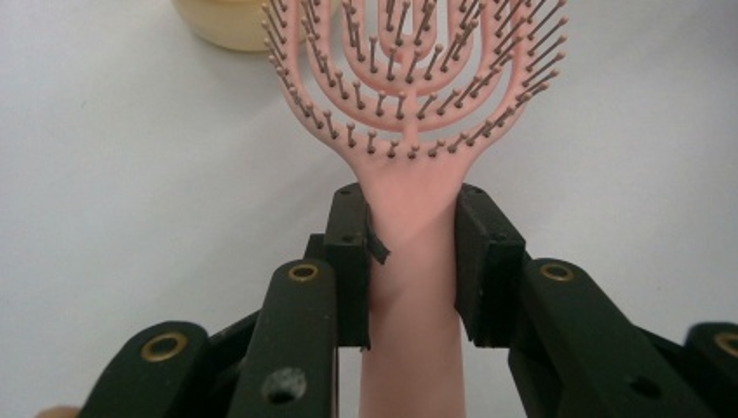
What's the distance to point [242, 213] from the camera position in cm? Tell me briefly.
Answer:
In camera coordinates, point [242, 213] has a depth of 18.4 cm.
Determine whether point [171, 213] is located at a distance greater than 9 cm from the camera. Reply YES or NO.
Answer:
YES.
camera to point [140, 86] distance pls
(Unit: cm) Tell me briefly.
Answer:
The z-distance from the camera to point [140, 86] is 21.6 cm.
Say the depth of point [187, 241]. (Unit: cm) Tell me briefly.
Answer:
The depth of point [187, 241] is 17.7 cm.
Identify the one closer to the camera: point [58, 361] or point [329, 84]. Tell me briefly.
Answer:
The nearer to the camera, of point [58, 361] and point [329, 84], is point [329, 84].
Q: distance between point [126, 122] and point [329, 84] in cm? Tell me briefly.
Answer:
Measured point to point, point [126, 122] and point [329, 84] are 16.9 cm apart.
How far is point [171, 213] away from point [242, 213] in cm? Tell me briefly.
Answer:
The segment joining point [171, 213] and point [242, 213] has a length of 3.5 cm.
